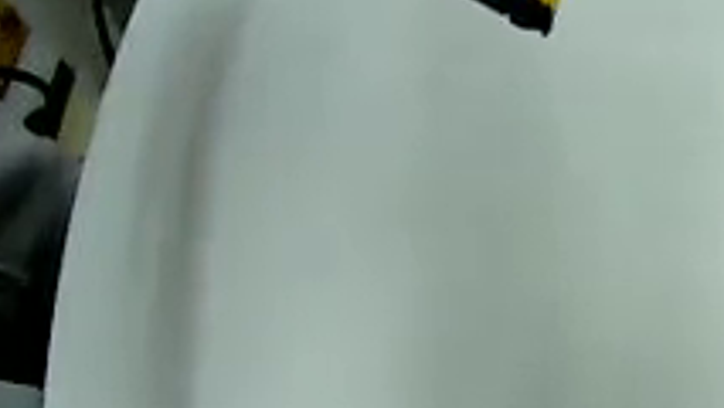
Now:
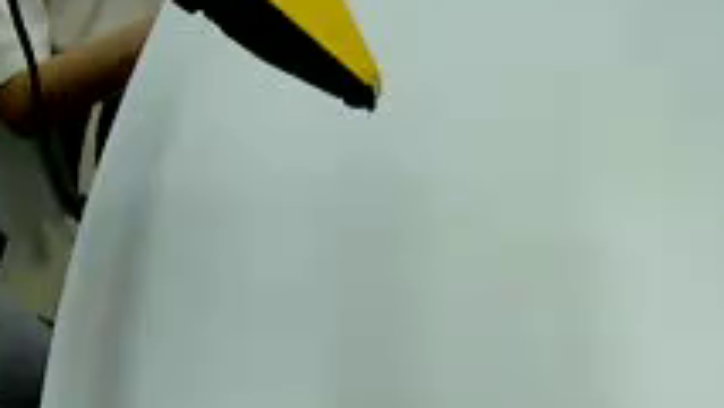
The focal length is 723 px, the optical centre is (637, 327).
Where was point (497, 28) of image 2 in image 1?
out of view
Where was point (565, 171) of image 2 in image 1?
[645, 38]
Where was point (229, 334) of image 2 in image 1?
[260, 201]
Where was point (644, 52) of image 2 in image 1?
out of view
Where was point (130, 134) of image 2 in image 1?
out of view
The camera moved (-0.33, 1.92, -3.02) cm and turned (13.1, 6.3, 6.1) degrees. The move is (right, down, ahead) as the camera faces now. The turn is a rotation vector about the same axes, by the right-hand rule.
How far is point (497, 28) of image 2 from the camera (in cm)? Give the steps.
Match in image 1: out of view, so can't triangulate
Estimated depth ≈ 31.3 cm
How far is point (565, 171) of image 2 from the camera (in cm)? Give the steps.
Match in image 1: (645, 38)
Lens distortion: too large to triangulate
Estimated depth ≈ 27.5 cm
